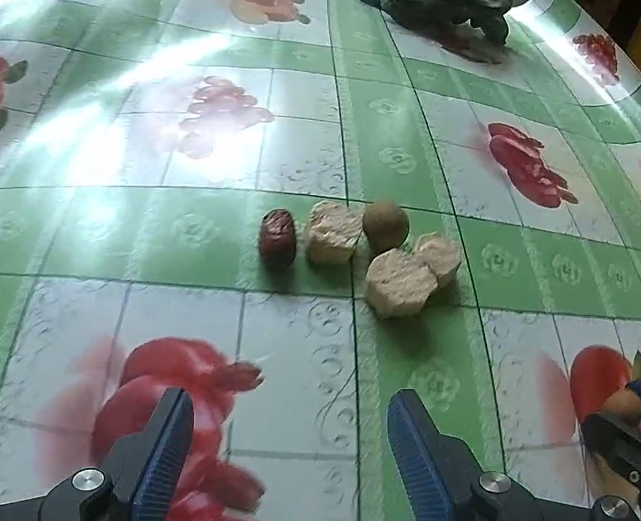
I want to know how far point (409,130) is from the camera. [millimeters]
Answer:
275
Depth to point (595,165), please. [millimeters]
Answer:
311
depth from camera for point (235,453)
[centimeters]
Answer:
13.7
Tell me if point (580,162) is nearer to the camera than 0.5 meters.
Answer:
yep
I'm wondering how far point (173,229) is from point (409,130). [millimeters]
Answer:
168
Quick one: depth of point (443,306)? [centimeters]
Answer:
19.2
